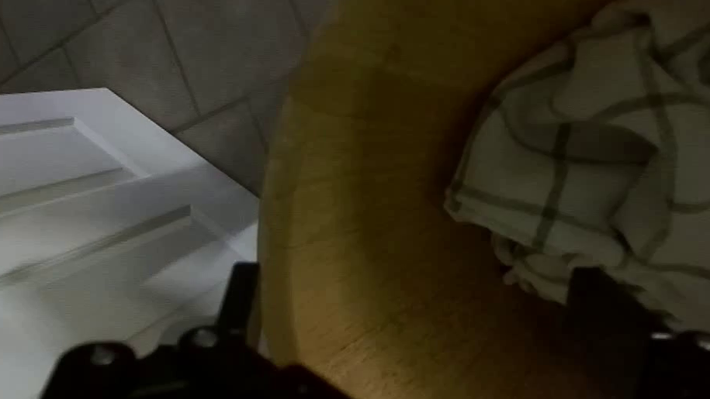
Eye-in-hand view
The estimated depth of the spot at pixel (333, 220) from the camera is 20.9 centimeters.
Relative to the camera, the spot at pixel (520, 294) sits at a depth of 29.4 centimeters.
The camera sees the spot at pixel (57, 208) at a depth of 86.9 centimeters.
